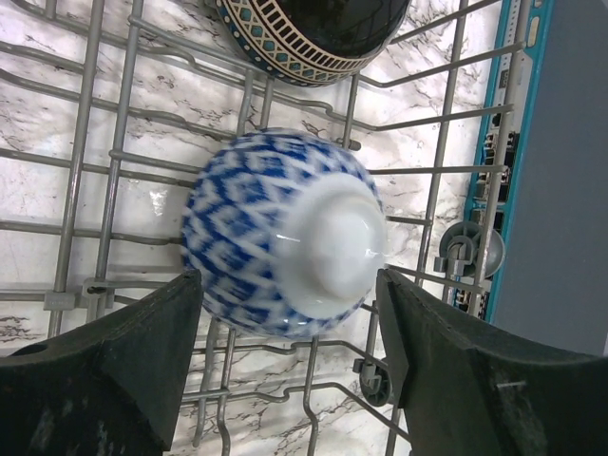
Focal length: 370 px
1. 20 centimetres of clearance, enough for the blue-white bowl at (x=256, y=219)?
Yes
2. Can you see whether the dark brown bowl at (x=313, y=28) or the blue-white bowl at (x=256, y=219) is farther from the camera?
The dark brown bowl
